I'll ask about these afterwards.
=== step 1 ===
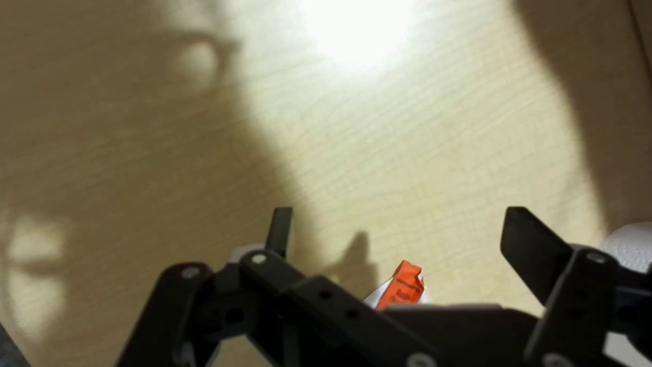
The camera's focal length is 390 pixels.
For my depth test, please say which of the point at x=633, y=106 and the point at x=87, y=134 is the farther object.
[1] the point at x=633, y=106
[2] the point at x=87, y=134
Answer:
[1] the point at x=633, y=106
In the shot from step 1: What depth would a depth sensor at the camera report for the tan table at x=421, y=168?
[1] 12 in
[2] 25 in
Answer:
[1] 12 in
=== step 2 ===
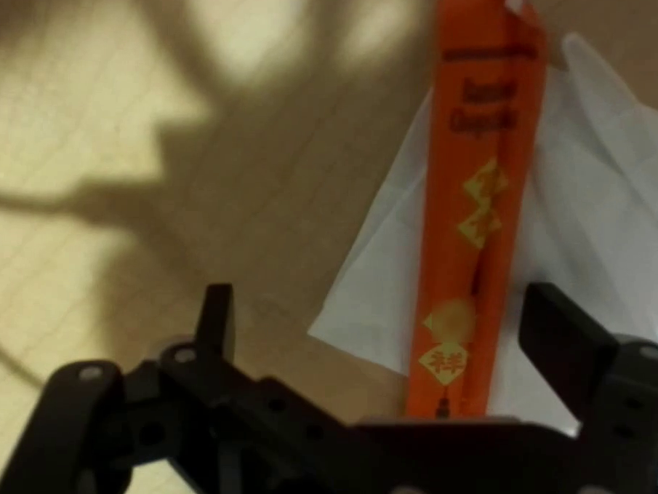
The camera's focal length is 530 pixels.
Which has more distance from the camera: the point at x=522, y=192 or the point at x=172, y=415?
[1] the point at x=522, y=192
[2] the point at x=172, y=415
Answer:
[1] the point at x=522, y=192
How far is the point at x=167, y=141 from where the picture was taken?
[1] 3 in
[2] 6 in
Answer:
[2] 6 in
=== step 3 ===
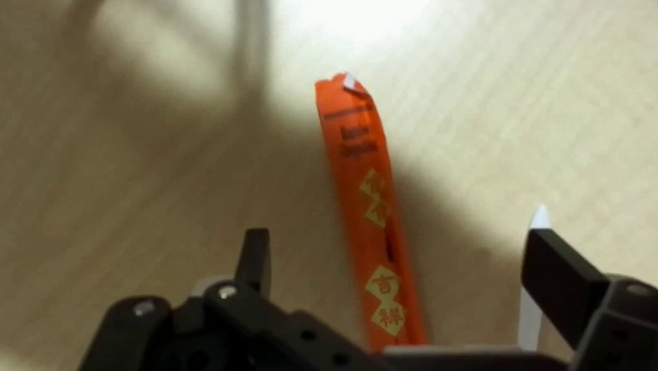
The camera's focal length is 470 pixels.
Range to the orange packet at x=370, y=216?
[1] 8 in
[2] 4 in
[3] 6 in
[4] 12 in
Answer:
[1] 8 in
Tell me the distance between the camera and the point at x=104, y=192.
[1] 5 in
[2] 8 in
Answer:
[2] 8 in
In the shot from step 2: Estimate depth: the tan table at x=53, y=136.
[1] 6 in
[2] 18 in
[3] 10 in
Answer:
[1] 6 in
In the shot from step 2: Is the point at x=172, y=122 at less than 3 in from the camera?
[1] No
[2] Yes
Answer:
[1] No
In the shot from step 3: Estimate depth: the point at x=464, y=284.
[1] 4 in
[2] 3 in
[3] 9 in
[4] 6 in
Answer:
[3] 9 in
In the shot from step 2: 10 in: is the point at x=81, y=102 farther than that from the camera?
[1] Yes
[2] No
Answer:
[2] No
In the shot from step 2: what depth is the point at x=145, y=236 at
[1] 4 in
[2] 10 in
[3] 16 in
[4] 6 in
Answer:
[4] 6 in
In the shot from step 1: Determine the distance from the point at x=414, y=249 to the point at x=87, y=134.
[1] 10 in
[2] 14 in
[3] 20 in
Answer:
[1] 10 in
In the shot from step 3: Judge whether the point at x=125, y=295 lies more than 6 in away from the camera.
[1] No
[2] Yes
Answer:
[2] Yes
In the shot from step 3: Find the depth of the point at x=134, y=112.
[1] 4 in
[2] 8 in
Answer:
[2] 8 in
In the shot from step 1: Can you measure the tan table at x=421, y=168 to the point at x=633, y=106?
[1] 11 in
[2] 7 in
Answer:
[2] 7 in
